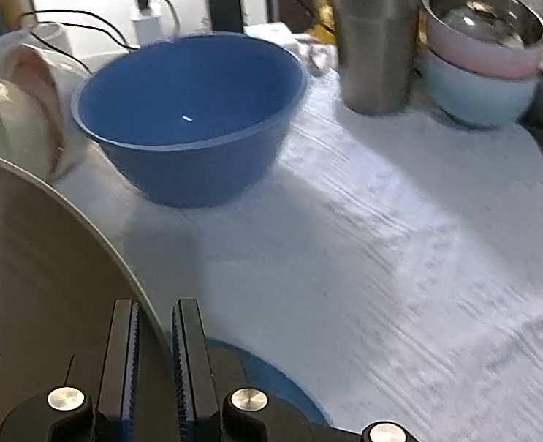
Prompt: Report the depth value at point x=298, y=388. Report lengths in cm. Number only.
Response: 20.8

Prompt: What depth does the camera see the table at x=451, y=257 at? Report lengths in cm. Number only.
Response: 29.2

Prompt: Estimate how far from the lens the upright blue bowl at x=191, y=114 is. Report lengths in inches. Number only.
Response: 14.5

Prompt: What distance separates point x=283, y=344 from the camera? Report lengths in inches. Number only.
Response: 9.9

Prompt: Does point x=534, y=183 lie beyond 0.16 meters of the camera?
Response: yes

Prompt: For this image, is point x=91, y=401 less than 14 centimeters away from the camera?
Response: yes

